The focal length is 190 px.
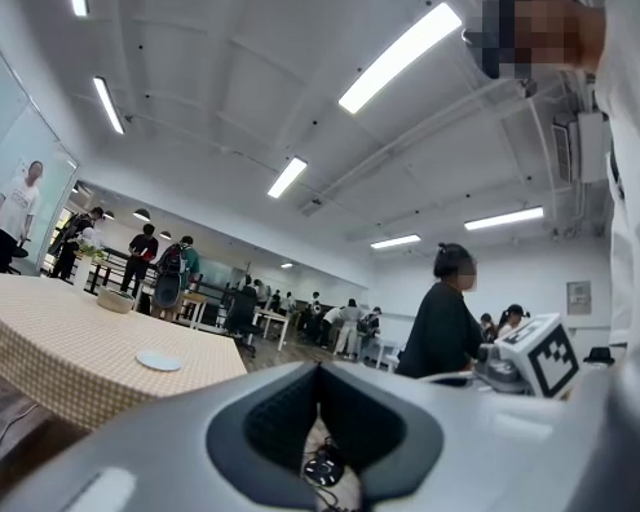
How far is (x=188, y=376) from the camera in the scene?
0.46 metres

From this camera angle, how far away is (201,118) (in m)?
2.78

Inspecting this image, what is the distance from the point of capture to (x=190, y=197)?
3548 mm

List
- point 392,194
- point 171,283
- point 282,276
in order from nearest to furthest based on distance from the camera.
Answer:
point 171,283, point 392,194, point 282,276

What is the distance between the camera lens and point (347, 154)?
3063 millimetres

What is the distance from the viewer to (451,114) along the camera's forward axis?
1.83m

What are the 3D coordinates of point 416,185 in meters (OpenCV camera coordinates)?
(1.679, -1.229, 3.119)

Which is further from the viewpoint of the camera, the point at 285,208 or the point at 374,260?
the point at 374,260

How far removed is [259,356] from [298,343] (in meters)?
2.29

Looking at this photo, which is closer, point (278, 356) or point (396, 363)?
point (396, 363)

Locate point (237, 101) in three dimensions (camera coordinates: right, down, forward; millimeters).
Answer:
(-1269, -2453, 2482)

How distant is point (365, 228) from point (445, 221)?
1902 millimetres

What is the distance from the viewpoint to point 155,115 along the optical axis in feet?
8.60

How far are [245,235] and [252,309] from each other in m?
1.66

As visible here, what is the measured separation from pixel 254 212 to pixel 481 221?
4.37 m

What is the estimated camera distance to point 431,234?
4196mm

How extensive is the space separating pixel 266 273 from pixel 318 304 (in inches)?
71.81

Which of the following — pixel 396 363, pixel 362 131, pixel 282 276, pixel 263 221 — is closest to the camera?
pixel 396 363

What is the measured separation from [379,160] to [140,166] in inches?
185.55

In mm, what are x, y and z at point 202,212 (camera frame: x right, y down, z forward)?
(-2449, -930, 3659)

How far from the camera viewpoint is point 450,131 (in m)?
2.06

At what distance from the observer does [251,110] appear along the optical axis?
2.64 metres

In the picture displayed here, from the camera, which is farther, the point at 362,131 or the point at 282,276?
the point at 282,276
